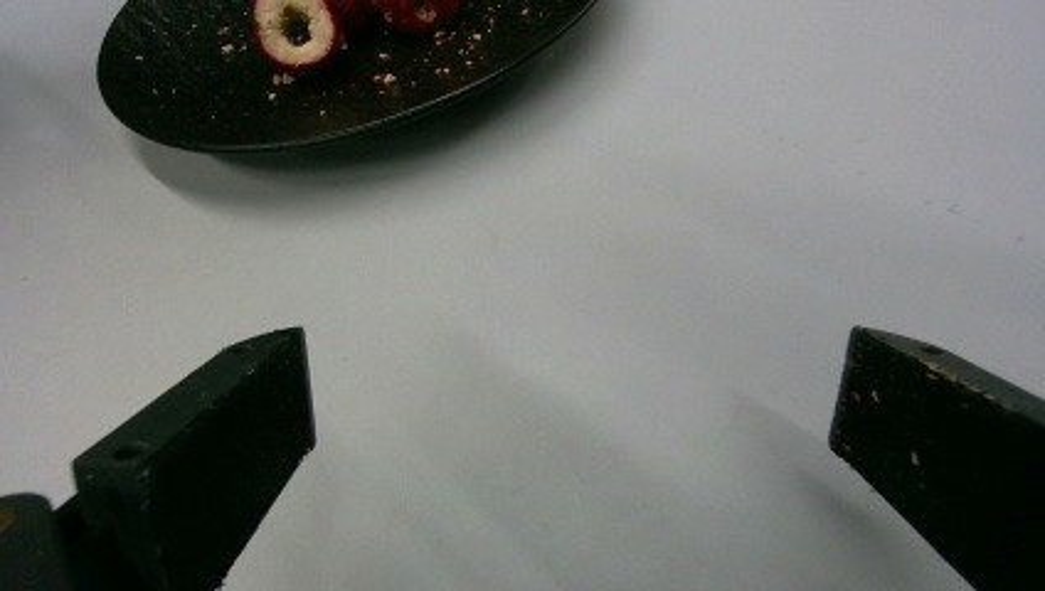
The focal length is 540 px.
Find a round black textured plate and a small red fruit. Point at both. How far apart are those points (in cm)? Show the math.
Round black textured plate: pixel (191, 82), depth ≈ 20.0 cm
Small red fruit: pixel (294, 23), depth ≈ 18.9 cm
Difference across the image ≈ 4.7 cm
Depth difference = 20.0 − 18.9 = 1.1 cm
Total distance = √(difference across the image² + depth difference²) = √(4.7² + 1.1²) = 4.8 cm
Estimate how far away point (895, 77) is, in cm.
16.2
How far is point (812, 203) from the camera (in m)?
0.142
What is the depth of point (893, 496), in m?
0.075
